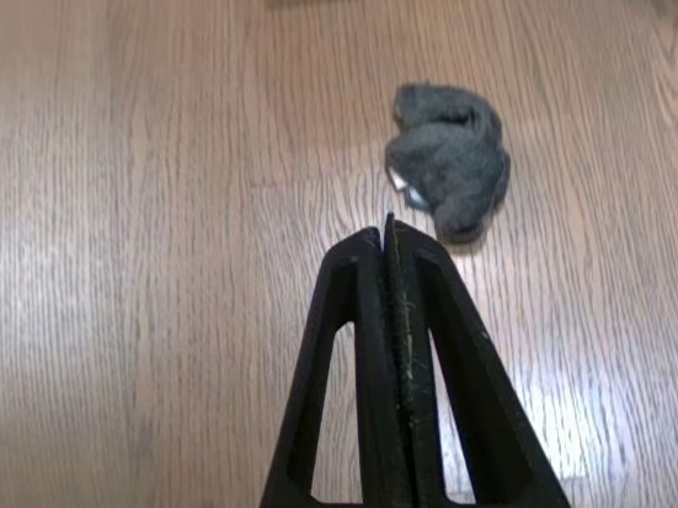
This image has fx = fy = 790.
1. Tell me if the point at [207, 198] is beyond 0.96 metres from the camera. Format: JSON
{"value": false}
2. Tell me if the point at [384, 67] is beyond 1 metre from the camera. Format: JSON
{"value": false}
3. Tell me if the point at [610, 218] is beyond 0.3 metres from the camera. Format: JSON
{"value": true}
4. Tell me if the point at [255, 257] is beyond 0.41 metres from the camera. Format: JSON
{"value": true}
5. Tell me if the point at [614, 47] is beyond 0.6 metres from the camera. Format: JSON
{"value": true}
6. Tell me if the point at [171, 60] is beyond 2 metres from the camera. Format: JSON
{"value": false}
